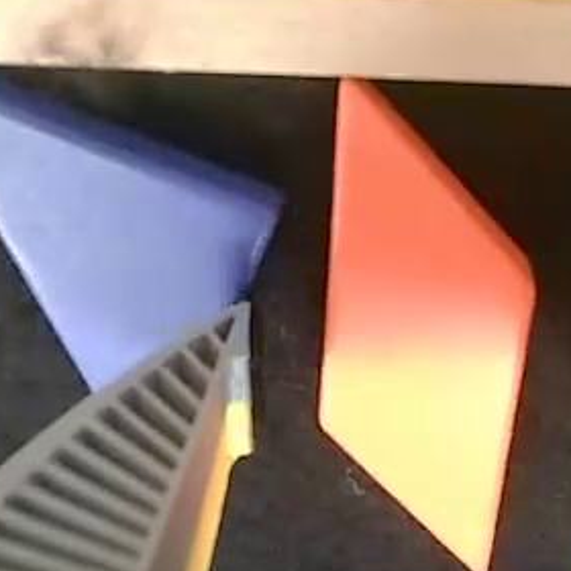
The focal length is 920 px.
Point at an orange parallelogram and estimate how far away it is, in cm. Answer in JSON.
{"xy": [425, 329], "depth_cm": 12.1}
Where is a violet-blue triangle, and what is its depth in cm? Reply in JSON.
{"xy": [98, 215], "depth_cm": 12.4}
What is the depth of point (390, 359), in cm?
12.4
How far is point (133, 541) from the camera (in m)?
0.085
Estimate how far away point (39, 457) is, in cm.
9.4
